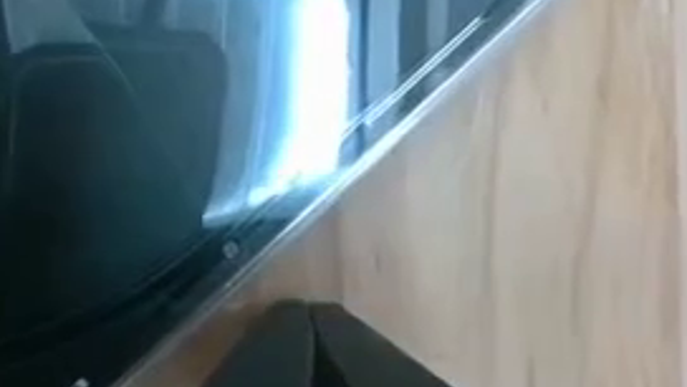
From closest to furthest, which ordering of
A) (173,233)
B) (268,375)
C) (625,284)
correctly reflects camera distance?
(268,375) < (173,233) < (625,284)

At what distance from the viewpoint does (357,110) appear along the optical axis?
0.357ft

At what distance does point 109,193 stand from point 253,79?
0.076ft

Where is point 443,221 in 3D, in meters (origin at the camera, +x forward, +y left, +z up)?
(0.115, -0.013, -0.004)

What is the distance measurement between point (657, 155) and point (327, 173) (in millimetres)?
51

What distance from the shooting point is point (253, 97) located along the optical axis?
0.340ft

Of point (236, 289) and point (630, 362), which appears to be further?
point (630, 362)

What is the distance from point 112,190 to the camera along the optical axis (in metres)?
0.098

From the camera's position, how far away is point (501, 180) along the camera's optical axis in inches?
4.61

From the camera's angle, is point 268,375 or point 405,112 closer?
point 268,375

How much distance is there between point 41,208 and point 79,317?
14 millimetres

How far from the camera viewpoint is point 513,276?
0.119m

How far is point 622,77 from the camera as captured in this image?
0.403 feet

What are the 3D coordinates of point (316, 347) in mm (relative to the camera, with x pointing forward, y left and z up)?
(90, 3, -17)

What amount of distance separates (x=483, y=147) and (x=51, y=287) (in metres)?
0.060

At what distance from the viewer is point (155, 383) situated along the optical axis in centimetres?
10.1

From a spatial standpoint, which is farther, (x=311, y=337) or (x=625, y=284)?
(x=625, y=284)

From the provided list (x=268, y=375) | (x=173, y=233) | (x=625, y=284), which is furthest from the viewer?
(x=625, y=284)

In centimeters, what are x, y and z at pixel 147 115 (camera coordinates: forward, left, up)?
(9.9, 2.4, 1.0)

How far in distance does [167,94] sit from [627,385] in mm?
80

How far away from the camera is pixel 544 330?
4.79 inches

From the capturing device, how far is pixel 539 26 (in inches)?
4.62

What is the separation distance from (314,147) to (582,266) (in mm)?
44
